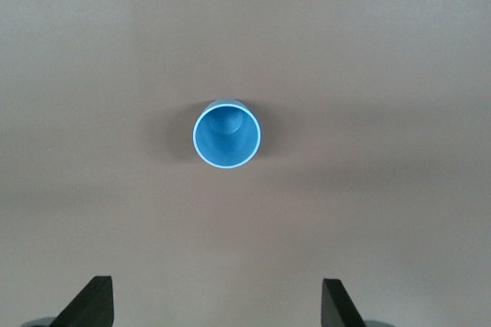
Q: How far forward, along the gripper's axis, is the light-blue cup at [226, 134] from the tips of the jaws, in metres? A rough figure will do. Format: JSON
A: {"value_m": 0.36}
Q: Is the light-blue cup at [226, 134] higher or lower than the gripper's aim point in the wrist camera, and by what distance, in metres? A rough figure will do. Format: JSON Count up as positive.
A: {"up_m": 0.05}
